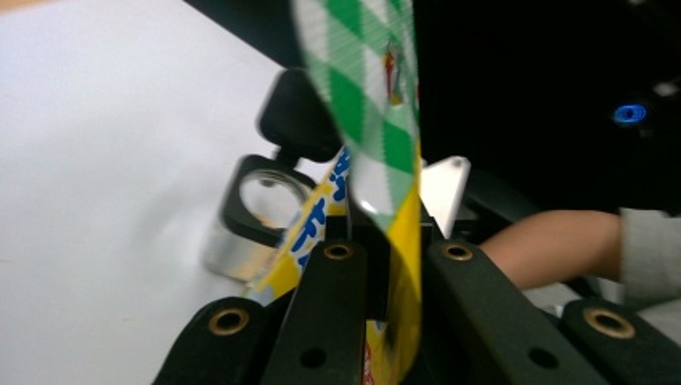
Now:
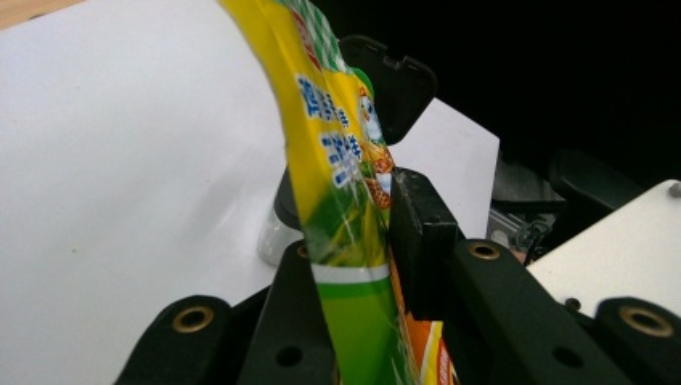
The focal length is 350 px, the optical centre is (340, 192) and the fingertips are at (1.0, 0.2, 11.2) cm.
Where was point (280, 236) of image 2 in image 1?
[224, 245]
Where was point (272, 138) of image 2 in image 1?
[216, 157]
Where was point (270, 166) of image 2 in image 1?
[212, 181]
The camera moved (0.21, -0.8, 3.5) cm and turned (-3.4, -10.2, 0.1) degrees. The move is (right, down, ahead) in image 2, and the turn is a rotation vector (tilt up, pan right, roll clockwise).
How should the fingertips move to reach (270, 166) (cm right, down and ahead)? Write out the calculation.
In image 1: (212, 181)
Lens distortion: small, but the shift is too small to rely on once the turn is undone
Depth ≈ 33.8 cm
Right of the camera = (x - centre x) · depth / focal length = (270 - 340) · 33.8 / 350 = -6.8 cm
Down from the camera = (y - centre y) · depth / focal length = (166 - 192) · 33.8 / 350 = -2.5 cm
From the fingertips = (right, down, depth) - fingertips = (-6.8, -2.5, 33.8) - (1.0, 0.2, 11.2) = (-7.8, -2.7, 22.6) cm
Would the fingertips close on that exact spot? no
